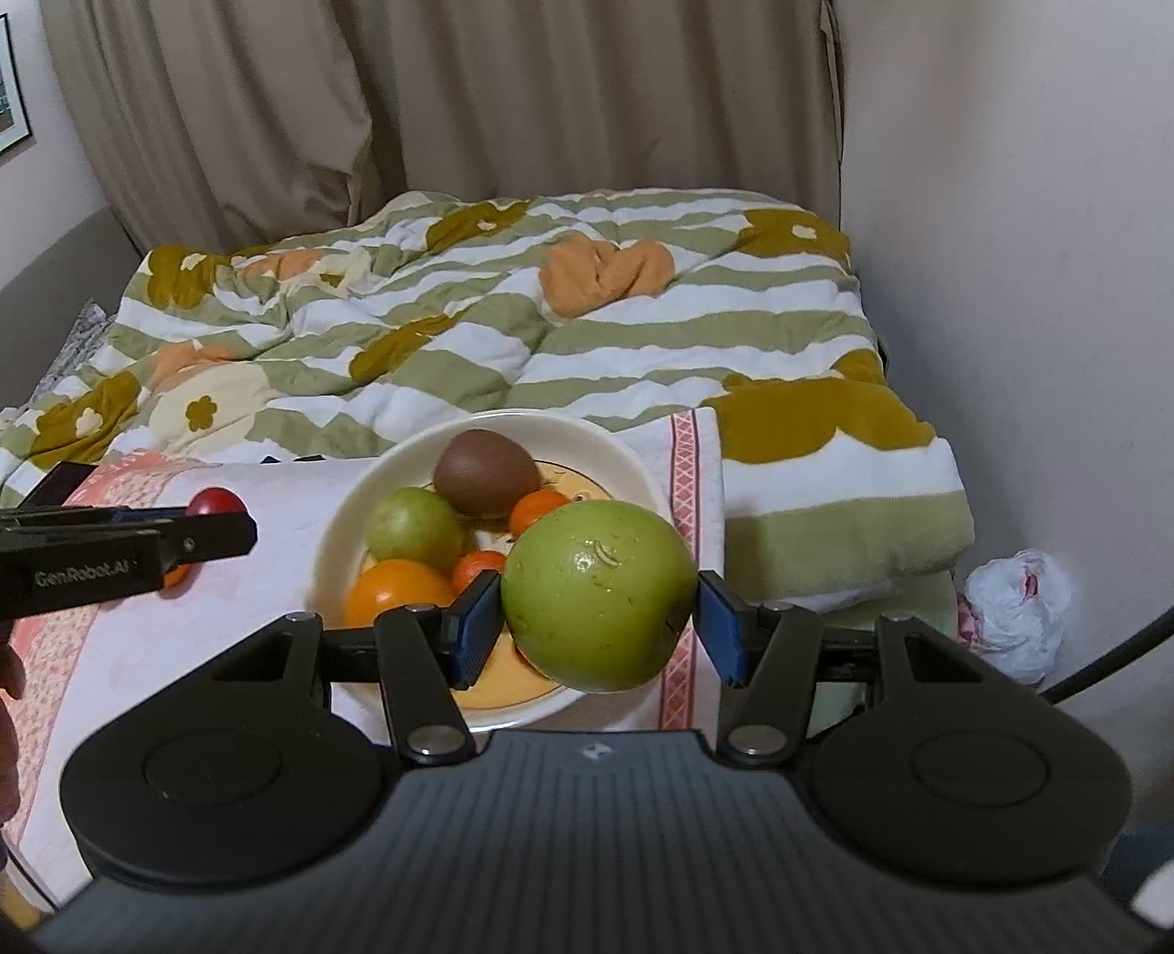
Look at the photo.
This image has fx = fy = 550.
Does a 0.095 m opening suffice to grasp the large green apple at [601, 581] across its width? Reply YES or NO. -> YES
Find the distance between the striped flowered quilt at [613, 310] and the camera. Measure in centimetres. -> Roughly 81.5 cm
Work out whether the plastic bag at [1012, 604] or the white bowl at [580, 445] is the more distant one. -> The plastic bag
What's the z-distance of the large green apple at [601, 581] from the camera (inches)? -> Roughly 4.7 in
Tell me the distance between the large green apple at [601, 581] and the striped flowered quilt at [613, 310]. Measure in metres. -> Roughly 0.737 m
